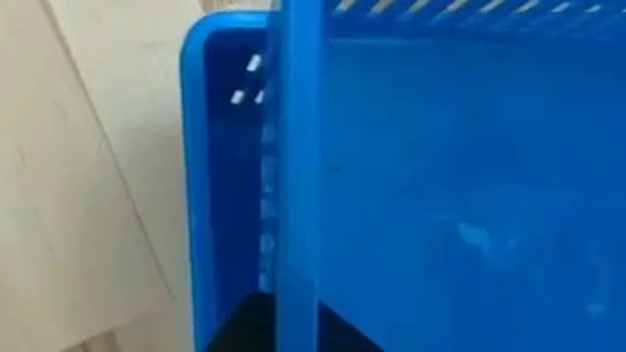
Q: How far does the spot at pixel x=607, y=251 sit from the spot at pixel x=112, y=32?
1. 15.9 centimeters 2. 5.0 centimeters 3. 8.9 centimeters 4. 2.8 centimeters
A: 1.
Q: Determine whether the spot at pixel x=476, y=10 or the spot at pixel x=112, y=32 is closer to the camera.
1. the spot at pixel x=476, y=10 2. the spot at pixel x=112, y=32
A: 1.
Q: Checking: how far is the spot at pixel x=362, y=65 from my camera right now?
1. 16.9 centimeters 2. 4.0 centimeters 3. 8.2 centimeters
A: 1.
Q: Say the depth of the spot at pixel x=36, y=192.
1. 36.8 centimeters 2. 18.0 centimeters 3. 25.7 centimeters
A: 2.
